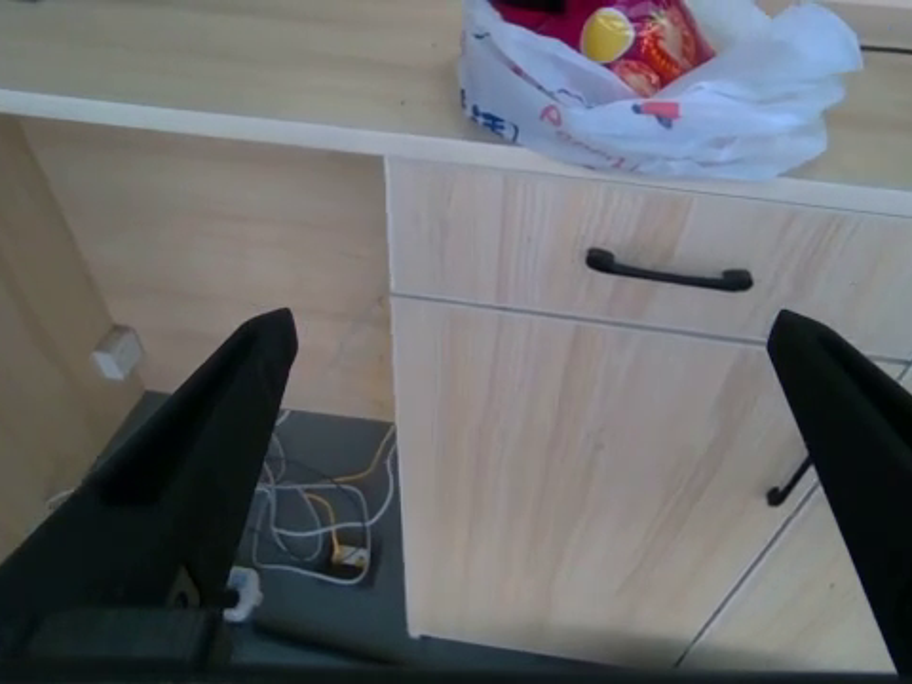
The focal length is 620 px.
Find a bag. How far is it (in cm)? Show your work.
Position in the image: (730, 124)
Endpoints: (462, 90), (844, 90)
Size in pixels = 844 - 462 = 382 px
Real size: about 25.1 cm
Distance from the camera = focal length * real size / size in pixels = 620 * 25.1 / 382 = 40.7 cm
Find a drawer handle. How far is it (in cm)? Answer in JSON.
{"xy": [734, 282], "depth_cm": 48.0}
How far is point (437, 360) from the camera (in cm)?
58.9
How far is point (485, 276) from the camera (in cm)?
51.7
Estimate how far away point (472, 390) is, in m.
0.61
